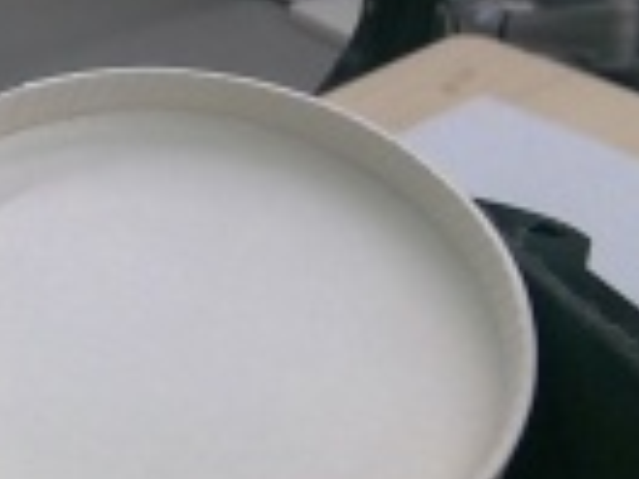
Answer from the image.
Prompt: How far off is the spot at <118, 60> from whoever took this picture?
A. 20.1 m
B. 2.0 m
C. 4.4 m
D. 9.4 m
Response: B. 2.0 m

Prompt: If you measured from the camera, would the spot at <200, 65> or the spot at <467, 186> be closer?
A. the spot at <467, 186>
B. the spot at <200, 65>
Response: A. the spot at <467, 186>

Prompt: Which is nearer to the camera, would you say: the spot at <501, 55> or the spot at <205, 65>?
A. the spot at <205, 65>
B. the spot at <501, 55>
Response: B. the spot at <501, 55>

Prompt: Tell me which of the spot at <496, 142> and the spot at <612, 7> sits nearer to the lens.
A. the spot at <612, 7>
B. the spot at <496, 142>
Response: B. the spot at <496, 142>

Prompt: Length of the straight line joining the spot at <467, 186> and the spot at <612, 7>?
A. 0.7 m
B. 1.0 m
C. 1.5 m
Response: C. 1.5 m

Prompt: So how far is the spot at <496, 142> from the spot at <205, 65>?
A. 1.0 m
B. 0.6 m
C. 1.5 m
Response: C. 1.5 m

